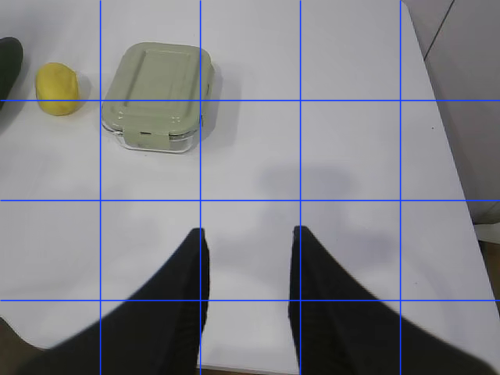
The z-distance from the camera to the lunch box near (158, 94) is 41 centimetres.
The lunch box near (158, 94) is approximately 11 centimetres in width.
